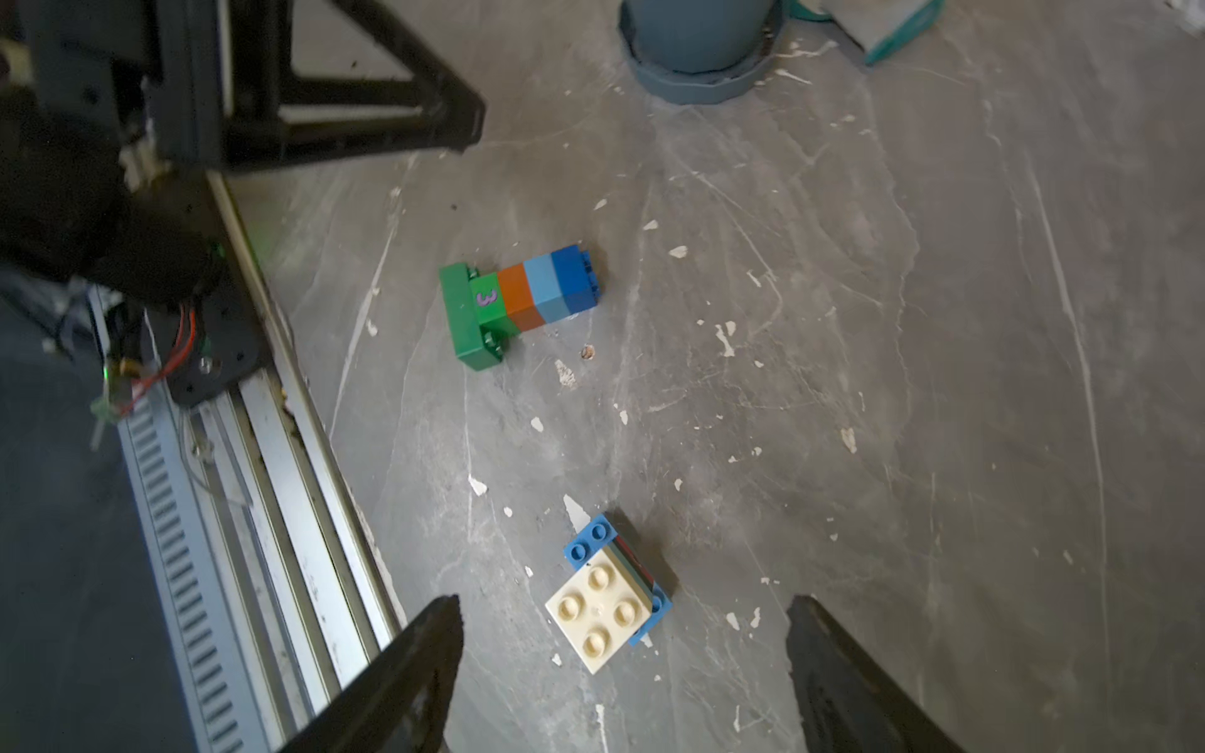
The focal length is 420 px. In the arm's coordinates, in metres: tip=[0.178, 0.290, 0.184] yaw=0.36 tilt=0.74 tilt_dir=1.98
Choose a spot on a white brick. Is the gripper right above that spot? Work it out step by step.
White brick: pixel (600, 610)
Where the gripper would land: (627, 569)
Gap right in the picture ≈ -0.011 m
Gap up in the picture ≈ -0.015 m
Picture right, in the arm's axes = (cos(yaw), sin(yaw)) = (cos(0.36), sin(0.36)) = (0.936, 0.352)
Picture up, in the arm's axes = (-sin(yaw), cos(yaw)) = (-0.352, 0.936)
Move = gap right × picture right + gap up × picture up = -0.011 × (0.936, 0.352) + (-0.015) × (-0.352, 0.936) = (-0.005, -0.018) m
Goal = tip + move = (0.178, 0.290) + (-0.005, -0.018) = (0.173, 0.272) m
Length of the move = √((-0.005)² + (-0.018)²) = 0.019 m
Lined up (within 0.02 m)? 0.019 < 0.02, so yes
